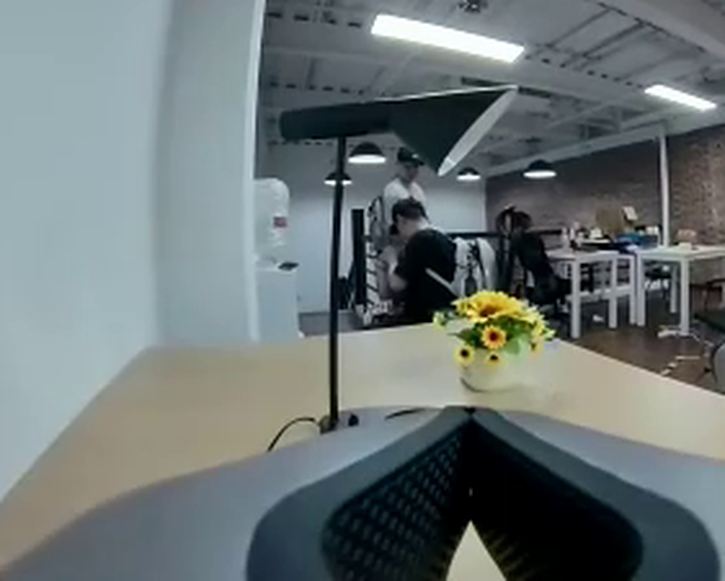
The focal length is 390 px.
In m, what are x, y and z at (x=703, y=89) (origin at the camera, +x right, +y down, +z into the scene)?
(3.967, -2.308, 3.015)

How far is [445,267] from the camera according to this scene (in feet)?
6.456

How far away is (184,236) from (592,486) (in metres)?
1.314

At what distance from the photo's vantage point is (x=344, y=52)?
330.3 centimetres

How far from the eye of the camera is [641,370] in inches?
24.21

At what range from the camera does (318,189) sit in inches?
192.47

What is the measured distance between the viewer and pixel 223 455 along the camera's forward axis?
0.505 metres

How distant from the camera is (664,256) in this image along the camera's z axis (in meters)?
2.609

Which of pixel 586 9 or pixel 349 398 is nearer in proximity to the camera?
pixel 349 398

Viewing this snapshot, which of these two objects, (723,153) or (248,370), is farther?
(723,153)

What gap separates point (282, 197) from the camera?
202.9cm

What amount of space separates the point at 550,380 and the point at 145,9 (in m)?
1.230

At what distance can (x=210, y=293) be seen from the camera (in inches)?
49.54

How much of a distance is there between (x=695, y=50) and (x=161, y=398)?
4.789 metres

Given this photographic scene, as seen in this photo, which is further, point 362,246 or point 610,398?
point 362,246

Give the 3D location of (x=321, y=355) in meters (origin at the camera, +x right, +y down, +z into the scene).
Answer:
(-0.095, 0.147, 0.914)

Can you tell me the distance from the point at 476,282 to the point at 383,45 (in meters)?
2.706

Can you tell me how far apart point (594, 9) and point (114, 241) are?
3.585m

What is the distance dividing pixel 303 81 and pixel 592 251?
3990 millimetres

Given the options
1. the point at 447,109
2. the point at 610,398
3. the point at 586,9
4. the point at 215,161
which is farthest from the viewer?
the point at 586,9

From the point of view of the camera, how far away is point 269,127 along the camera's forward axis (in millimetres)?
4704

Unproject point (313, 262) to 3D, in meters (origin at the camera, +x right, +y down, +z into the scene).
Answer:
(-0.626, -0.352, 5.014)

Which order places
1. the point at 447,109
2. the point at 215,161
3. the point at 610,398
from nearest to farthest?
the point at 447,109 < the point at 610,398 < the point at 215,161
